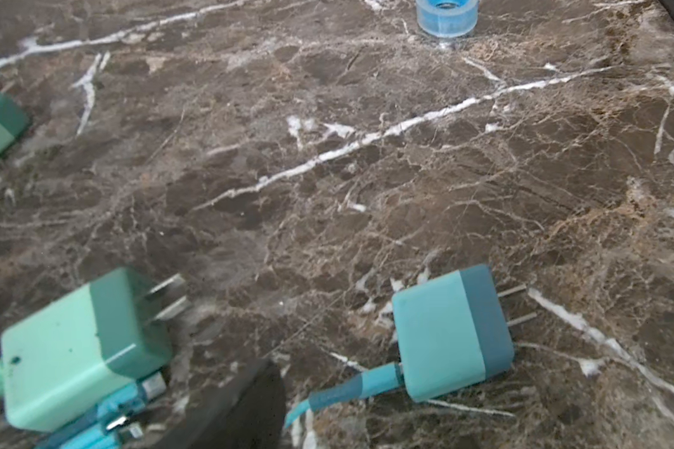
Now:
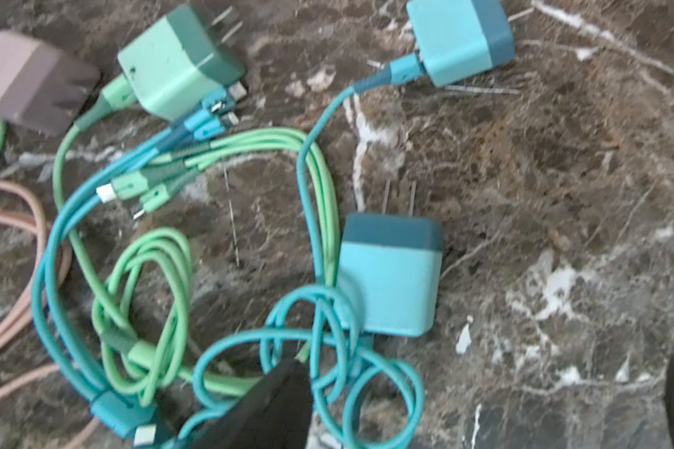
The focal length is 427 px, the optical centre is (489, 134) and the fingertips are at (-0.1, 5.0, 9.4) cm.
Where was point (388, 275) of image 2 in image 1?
out of view
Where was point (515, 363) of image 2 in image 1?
out of view
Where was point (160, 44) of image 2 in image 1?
[67, 324]
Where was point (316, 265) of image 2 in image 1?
out of view
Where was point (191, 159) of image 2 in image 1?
out of view
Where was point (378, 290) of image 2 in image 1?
out of view
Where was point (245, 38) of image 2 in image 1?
[186, 308]
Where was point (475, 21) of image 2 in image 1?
[471, 332]
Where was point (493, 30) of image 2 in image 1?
[491, 344]
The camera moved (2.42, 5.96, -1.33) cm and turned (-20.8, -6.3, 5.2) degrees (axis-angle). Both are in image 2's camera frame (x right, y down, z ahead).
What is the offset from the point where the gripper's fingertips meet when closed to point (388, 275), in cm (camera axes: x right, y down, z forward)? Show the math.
Same point in image 1: out of view, so can't triangulate
Depth by eye ≈ 17.9 cm
Right of the camera ≈ -4.2 cm
Down from the camera ≈ 5.5 cm
From the fingertips = (right, down, depth) - fingertips = (-4.2, 5.5, 17.9) - (-0.1, 5.0, 9.4) = (-4.1, 0.5, 8.5) cm
If I closed now, would that point be between the fingertips? no
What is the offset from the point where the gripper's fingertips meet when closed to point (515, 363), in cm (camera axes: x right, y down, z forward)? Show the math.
Same point in image 1: out of view, so can't triangulate
Depth by eye ≈ 18.8 cm
Right of the camera ≈ 1.1 cm
Down from the camera ≈ 9.4 cm
From the fingertips = (right, down, depth) - fingertips = (1.1, 9.4, 18.8) - (-0.1, 5.0, 9.4) = (1.2, 4.4, 9.4) cm
If I closed now, would that point be between the fingertips? no
